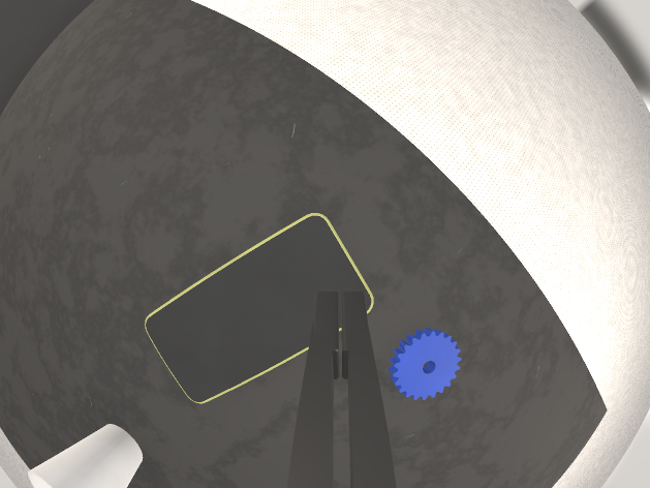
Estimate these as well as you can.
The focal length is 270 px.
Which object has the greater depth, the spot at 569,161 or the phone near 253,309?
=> spot at 569,161
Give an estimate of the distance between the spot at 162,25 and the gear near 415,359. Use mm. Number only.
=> 400
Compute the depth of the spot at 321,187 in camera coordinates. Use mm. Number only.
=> 178
